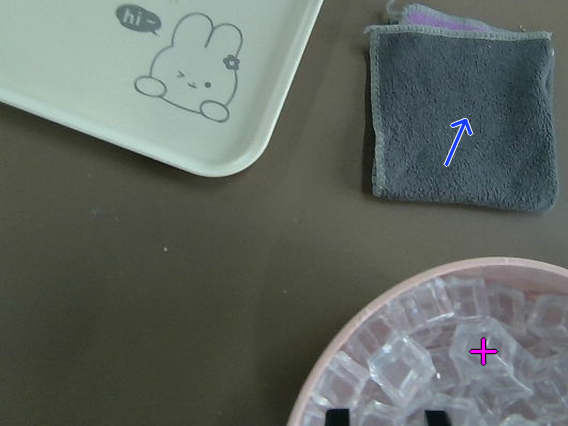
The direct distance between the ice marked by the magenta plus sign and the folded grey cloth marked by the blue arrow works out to 15cm.
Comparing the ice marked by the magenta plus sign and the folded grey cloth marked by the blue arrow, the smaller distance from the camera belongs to the ice.
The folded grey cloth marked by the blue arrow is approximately 12cm in width.
